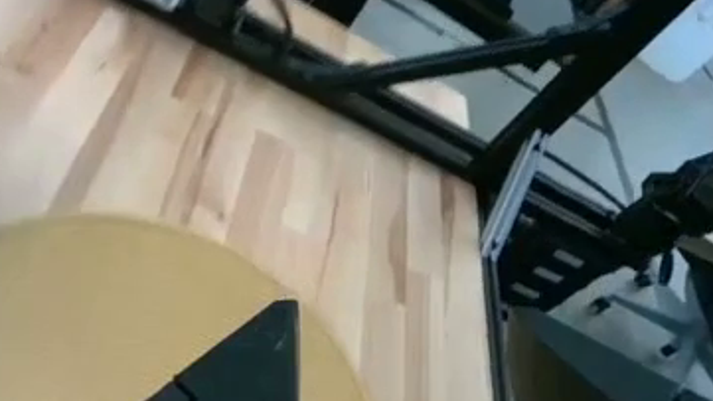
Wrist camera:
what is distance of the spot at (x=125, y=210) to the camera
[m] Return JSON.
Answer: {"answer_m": 0.490}
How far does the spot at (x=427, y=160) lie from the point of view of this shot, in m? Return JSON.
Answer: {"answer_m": 0.753}
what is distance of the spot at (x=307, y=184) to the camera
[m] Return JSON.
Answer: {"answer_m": 0.619}
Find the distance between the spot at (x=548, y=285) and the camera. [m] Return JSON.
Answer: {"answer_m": 0.866}
